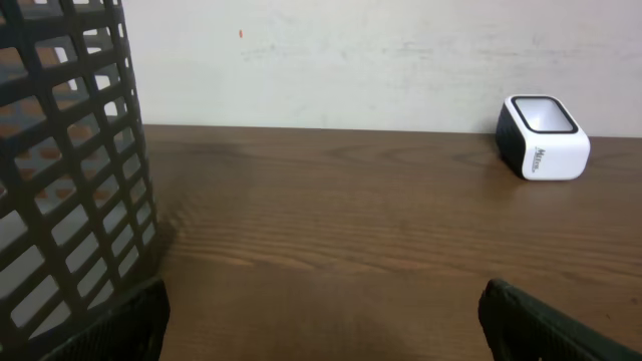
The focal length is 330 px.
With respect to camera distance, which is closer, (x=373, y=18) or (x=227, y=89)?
(x=373, y=18)

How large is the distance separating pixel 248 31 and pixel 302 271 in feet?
1.32

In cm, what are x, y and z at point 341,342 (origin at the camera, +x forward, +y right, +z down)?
(25.5, 1.4, 12.6)

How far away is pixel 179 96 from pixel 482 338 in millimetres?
590

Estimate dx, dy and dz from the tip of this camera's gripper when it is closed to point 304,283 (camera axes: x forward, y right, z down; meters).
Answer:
(0.211, -0.017, 0.062)

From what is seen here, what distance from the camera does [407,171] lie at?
482 millimetres

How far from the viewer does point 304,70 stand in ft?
1.81

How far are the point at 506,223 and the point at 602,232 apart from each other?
0.340 ft

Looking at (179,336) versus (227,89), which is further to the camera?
(227,89)

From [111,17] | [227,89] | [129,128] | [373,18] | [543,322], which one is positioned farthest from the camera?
[227,89]

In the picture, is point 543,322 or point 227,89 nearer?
point 543,322

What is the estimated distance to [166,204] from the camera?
0.42m

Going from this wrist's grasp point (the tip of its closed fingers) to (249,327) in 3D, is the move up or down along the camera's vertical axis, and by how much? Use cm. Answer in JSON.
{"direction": "down", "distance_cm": 8.6}

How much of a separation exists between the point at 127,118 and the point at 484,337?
1.076ft

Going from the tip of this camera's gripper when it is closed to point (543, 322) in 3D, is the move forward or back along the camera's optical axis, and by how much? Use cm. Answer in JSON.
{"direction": "back", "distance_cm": 2.7}

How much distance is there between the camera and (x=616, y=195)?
0.43 metres

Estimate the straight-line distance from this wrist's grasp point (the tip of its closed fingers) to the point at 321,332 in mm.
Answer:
189

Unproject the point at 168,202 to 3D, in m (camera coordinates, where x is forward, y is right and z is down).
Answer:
(0.421, -0.201, 0.027)

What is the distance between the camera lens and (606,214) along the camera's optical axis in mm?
394

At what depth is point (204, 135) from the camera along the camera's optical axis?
59.7cm

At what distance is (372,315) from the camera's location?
0.905 ft

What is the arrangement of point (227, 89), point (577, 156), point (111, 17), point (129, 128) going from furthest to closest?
point (227, 89) > point (577, 156) > point (129, 128) > point (111, 17)

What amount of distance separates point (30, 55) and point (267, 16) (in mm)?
407

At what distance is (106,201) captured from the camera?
9.07 inches

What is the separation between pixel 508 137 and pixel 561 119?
6.9 centimetres

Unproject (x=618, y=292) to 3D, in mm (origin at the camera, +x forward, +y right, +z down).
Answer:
(295, 270, 101)

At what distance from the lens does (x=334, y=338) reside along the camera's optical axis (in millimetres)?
258
